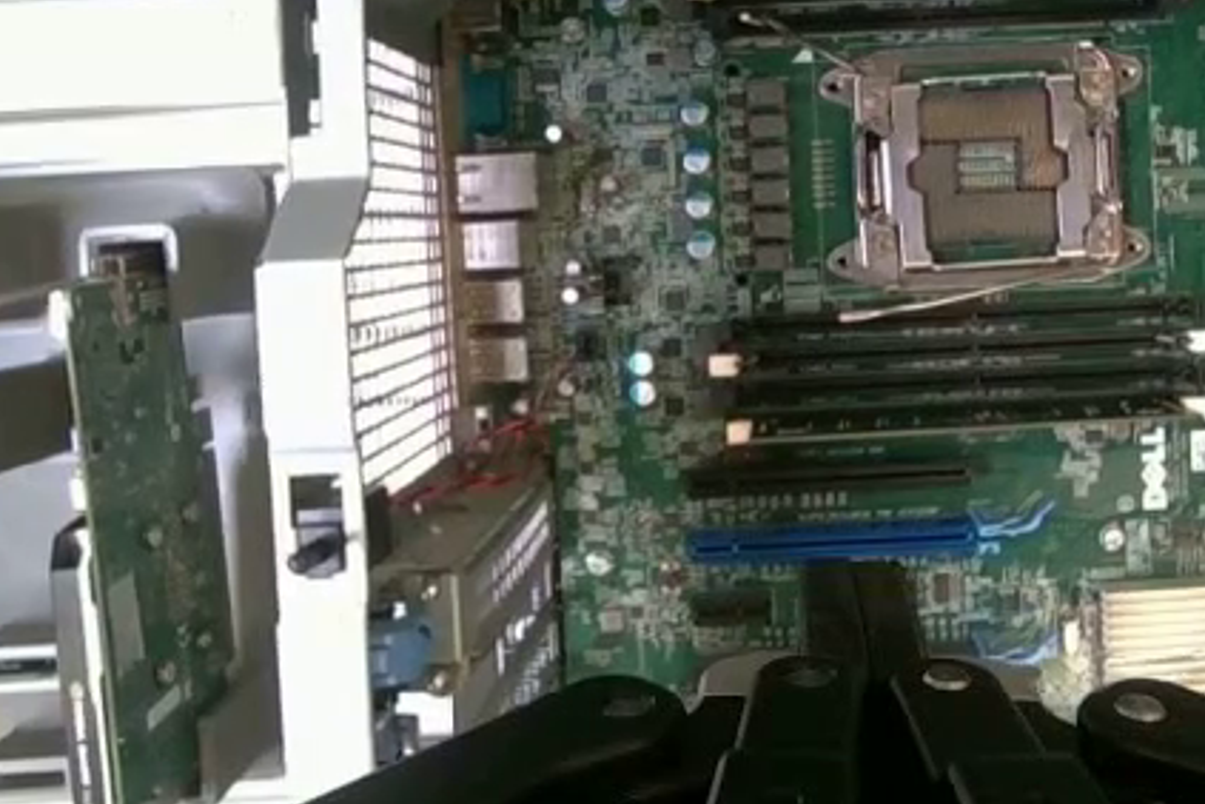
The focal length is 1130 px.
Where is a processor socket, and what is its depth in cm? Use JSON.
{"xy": [984, 143], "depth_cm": 35.2}
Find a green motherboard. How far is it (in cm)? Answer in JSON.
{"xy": [1123, 434], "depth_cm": 35.8}
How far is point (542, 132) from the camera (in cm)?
35.3
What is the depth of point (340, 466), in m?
0.207
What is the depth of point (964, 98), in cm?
35.2
